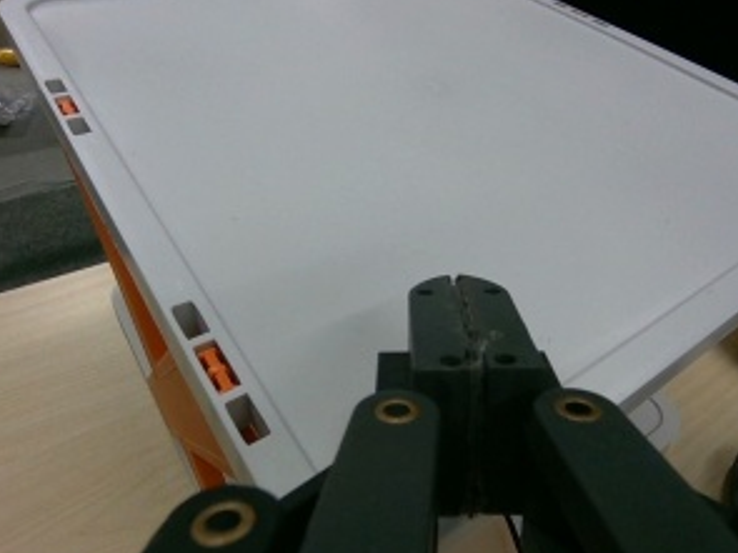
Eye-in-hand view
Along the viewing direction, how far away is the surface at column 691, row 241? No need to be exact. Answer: ~14 cm
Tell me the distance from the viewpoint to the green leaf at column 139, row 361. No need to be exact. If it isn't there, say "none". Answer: none
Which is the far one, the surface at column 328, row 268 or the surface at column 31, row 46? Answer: The surface at column 31, row 46
